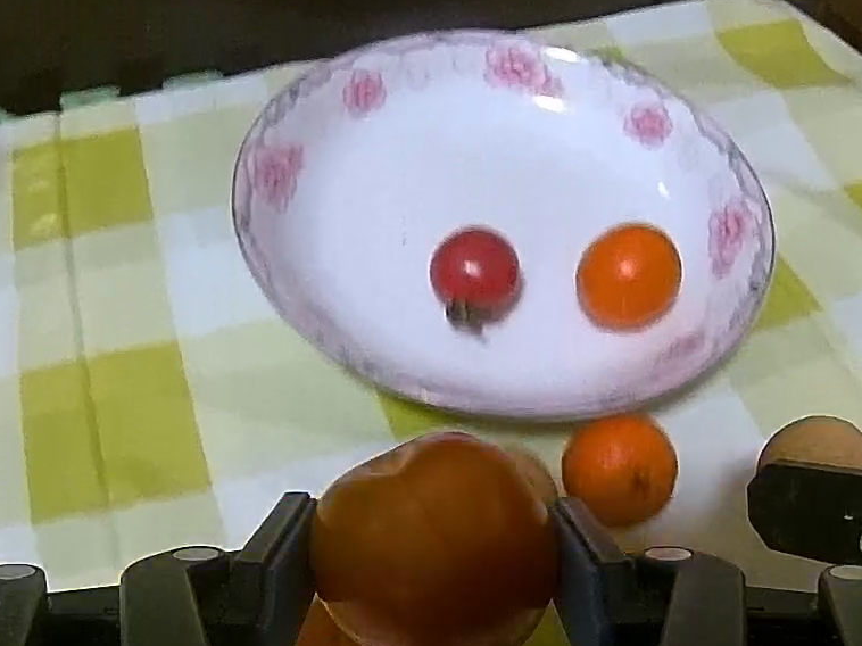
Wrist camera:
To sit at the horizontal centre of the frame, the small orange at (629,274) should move left.
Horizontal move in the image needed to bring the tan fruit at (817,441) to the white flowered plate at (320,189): left.
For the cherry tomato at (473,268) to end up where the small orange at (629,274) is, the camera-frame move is 4.8 centimetres right, 0.2 centimetres down and 0.4 centimetres back.
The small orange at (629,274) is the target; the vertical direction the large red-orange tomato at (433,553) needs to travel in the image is up.
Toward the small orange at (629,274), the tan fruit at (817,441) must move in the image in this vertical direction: up.
